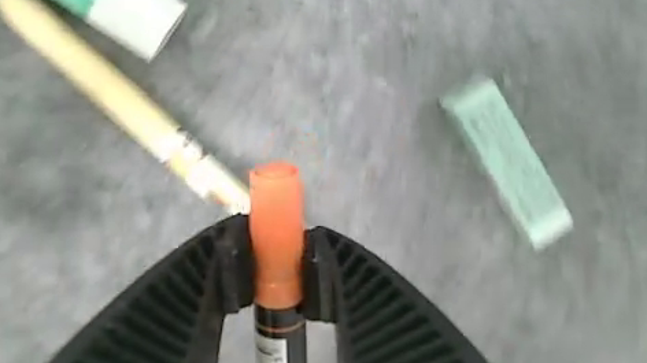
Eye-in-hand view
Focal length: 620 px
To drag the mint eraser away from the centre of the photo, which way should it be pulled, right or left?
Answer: right
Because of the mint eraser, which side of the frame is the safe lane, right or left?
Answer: left
